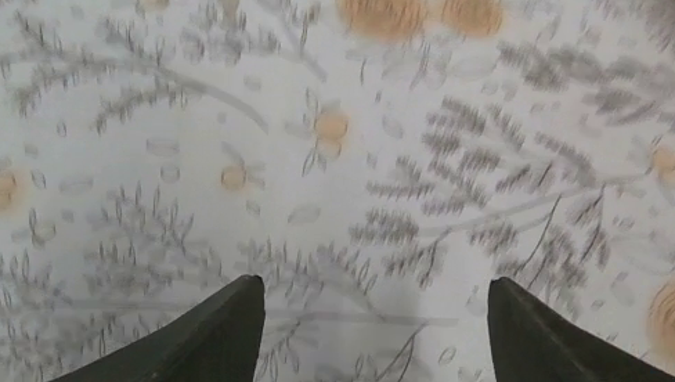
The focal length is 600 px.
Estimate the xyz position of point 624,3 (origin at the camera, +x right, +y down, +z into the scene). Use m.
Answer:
(0.137, -0.089, 0.274)

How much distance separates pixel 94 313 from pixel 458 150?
5.57 inches

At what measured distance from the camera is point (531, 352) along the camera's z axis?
0.104 metres

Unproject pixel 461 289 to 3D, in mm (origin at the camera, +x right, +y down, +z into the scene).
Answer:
(44, 35, 206)

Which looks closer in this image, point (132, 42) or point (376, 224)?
point (376, 224)

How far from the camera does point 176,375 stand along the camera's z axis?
89 millimetres

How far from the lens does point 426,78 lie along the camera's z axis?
24.6 centimetres

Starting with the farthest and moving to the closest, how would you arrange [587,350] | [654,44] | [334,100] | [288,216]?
[654,44], [334,100], [288,216], [587,350]

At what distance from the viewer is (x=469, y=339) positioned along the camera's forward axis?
0.653 ft

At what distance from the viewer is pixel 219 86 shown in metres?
0.237

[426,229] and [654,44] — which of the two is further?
[654,44]

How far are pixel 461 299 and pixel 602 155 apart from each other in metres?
0.089

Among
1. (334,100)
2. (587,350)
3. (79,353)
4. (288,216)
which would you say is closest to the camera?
(587,350)

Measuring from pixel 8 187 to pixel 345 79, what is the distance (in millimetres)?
127

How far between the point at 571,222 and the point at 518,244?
25 millimetres

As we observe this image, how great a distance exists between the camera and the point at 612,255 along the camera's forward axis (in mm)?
216

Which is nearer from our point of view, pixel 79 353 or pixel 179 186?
pixel 79 353

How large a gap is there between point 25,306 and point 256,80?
0.372ft

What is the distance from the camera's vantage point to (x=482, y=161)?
0.756ft

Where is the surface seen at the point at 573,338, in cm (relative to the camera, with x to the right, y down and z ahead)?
(4.1, 2.5, 9.8)

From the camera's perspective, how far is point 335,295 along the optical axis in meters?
0.203

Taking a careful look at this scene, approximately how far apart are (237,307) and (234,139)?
114 mm

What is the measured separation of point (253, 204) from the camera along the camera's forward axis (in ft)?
0.708
